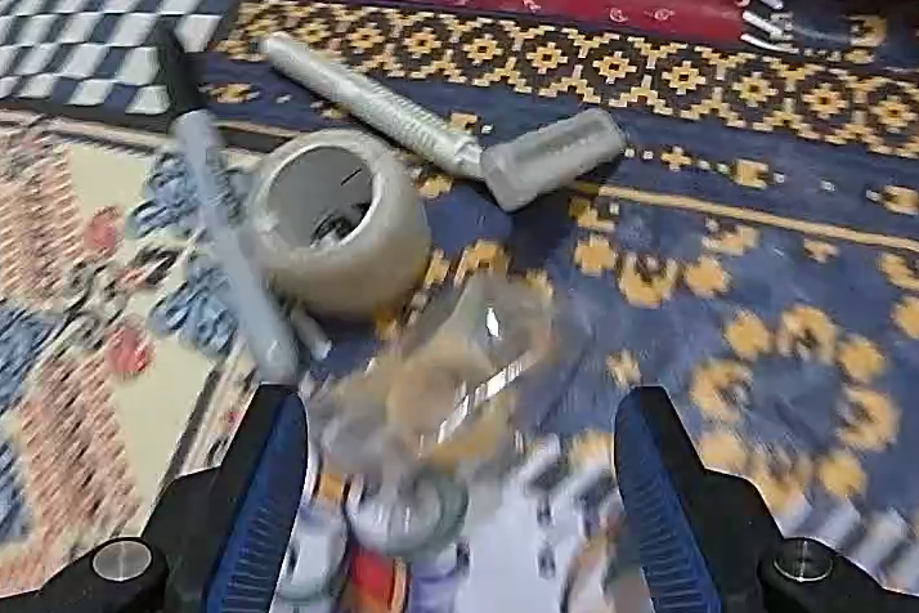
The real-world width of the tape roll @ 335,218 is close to 0.036 metres.
